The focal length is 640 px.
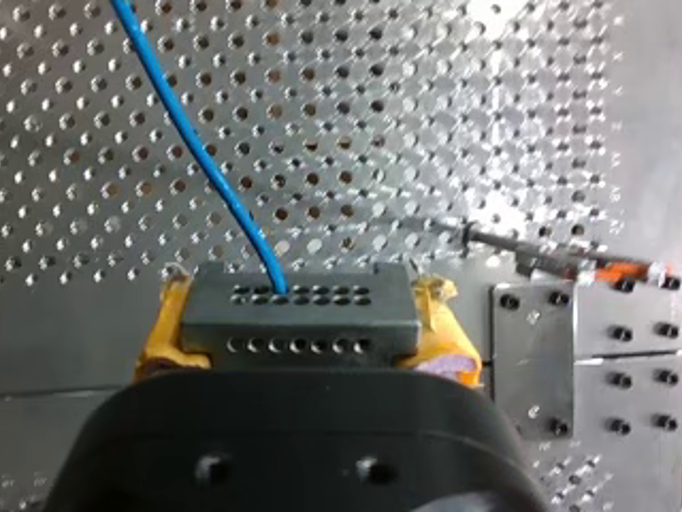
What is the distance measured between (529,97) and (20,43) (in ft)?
1.014

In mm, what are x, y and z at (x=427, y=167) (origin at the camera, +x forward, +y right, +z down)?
(408, 54, -55)

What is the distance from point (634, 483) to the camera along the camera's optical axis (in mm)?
441

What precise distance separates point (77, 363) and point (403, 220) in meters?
0.229

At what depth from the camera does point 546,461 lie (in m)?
0.435

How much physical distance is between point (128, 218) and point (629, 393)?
13.51 inches

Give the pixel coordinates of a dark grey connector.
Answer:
(295,310)

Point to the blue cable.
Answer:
[195, 150]

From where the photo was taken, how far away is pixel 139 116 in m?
0.392

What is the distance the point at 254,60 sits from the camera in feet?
1.293

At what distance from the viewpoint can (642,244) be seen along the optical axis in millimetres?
426

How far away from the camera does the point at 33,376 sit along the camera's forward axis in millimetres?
403

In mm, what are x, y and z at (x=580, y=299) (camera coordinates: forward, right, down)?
(424, 154, 28)

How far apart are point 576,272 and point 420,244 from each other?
152mm

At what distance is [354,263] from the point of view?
0.412 metres

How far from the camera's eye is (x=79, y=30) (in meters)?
0.379
